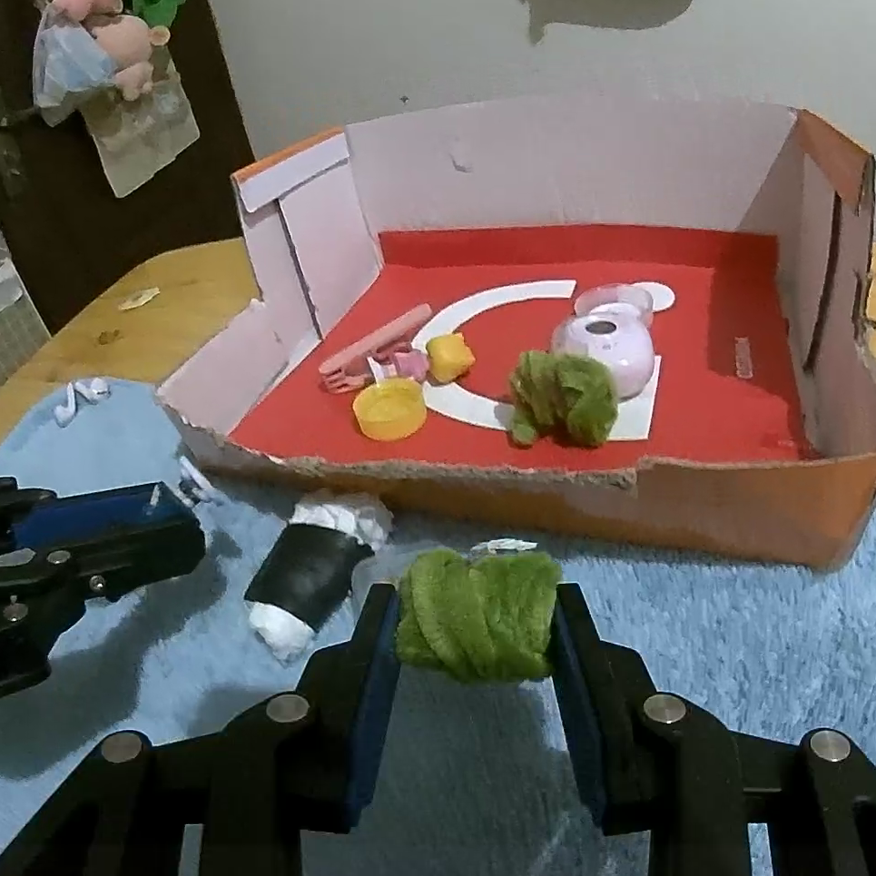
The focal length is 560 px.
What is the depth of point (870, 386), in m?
0.145
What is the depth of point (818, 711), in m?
0.126
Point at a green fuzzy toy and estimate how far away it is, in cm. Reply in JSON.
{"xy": [477, 623], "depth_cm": 10.2}
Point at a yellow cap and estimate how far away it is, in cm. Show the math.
Pixel: (386, 409)
Endpoints: (355, 417), (424, 403)
Size in the image = √((424 - 355)² + (417 - 403)²) = 70 px
Physical size ≈ 3.0 cm
Depth = focal length · physical size / size in the image = 560 · 3.0 / 70 = 24.0 cm
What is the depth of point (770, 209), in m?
0.257
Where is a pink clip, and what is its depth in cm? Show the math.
Pixel: (346, 372)
Endpoints: (323, 386), (417, 330)
Size in the image = √((417 - 323)² + (386 - 330)²) = 109 px
Physical size ≈ 5.4 cm
Depth = focal length · physical size / size in the image = 560 · 5.4 / 109 = 27.7 cm
